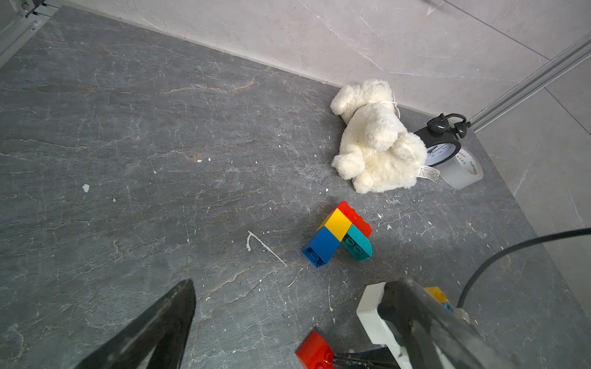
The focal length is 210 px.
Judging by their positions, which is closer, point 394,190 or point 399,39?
point 394,190

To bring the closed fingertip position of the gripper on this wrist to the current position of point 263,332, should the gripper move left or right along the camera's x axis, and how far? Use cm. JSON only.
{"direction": "left", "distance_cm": 3.8}

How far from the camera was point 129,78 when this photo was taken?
344 millimetres

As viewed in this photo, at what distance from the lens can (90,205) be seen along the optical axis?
9.61 inches

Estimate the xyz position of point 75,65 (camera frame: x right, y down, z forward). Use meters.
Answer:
(-0.343, -0.161, 0.322)

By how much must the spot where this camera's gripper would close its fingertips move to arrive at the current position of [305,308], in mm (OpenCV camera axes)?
(14, 112, 175)

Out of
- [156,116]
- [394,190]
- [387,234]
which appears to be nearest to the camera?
[156,116]

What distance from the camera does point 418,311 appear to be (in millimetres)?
80

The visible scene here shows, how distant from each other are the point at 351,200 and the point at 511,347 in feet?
1.149

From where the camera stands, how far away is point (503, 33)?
49.8 centimetres

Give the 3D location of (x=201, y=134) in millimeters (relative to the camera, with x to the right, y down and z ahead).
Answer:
(-153, -65, 340)

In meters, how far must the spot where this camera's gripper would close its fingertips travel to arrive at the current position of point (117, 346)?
0.063

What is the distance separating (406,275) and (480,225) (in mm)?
281

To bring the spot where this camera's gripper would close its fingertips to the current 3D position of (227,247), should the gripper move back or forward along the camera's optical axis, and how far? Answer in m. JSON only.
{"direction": "forward", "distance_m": 0.177}

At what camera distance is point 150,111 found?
1.079ft

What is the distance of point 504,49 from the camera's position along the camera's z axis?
1.736 ft

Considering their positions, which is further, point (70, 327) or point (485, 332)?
point (485, 332)

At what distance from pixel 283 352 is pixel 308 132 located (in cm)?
33.7

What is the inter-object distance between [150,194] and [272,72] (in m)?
0.353

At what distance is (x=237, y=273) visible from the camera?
0.863ft

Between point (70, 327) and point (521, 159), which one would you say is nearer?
point (70, 327)

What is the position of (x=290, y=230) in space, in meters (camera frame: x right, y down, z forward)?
(-0.006, 0.077, 0.314)

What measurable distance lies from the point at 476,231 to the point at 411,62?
1.355 ft

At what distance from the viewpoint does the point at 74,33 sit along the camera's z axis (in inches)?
13.78

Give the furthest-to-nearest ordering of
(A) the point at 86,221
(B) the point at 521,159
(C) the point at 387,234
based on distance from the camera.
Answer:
(B) the point at 521,159, (C) the point at 387,234, (A) the point at 86,221

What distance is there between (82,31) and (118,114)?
0.616ft

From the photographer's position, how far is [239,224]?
11.51 inches
